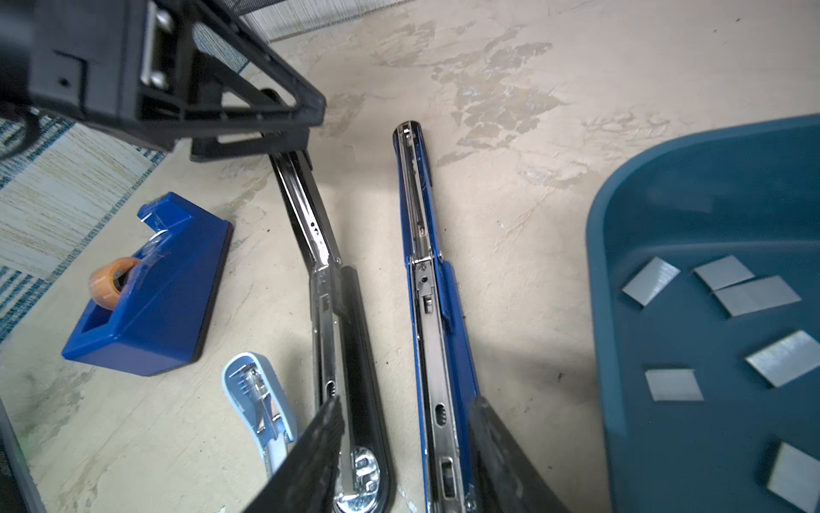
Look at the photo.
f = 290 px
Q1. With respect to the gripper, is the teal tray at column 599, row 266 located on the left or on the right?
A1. right

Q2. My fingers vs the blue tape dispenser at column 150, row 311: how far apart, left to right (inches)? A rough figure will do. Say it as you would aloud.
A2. eight inches left

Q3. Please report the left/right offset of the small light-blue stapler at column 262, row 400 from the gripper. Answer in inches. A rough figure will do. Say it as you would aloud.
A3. four inches left

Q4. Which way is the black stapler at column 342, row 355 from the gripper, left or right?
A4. left

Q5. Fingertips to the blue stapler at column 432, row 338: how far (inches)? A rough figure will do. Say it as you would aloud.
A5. three inches

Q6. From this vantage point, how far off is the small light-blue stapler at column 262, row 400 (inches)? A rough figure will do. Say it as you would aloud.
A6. seven inches

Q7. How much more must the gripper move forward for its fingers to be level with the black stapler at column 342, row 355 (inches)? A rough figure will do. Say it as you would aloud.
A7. three inches

